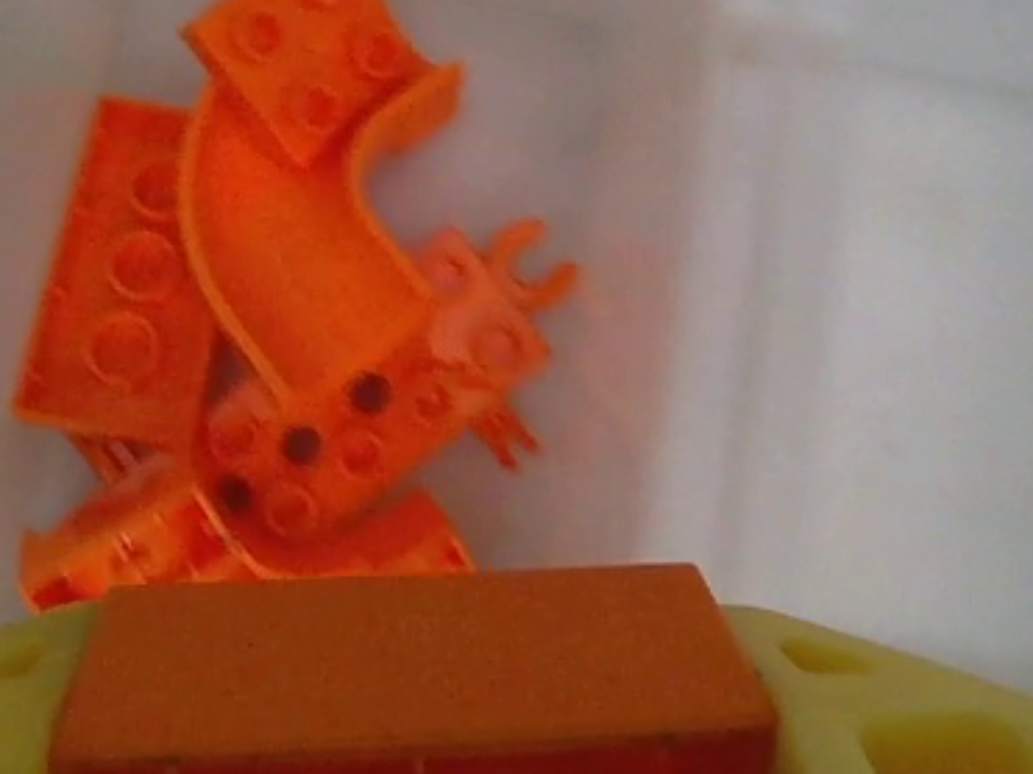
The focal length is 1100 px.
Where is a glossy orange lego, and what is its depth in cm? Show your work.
Location: (524, 750)
Endpoints: (51, 750), (772, 750)
Apparent size = 772 - 51 = 721 px
Real size: about 4.5 cm
Distance = focal length * real size / apparent size = 1100 * 4.5 / 721 = 6.9 cm
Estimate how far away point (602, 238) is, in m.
0.20
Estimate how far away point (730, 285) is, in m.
0.15
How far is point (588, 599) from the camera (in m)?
0.08
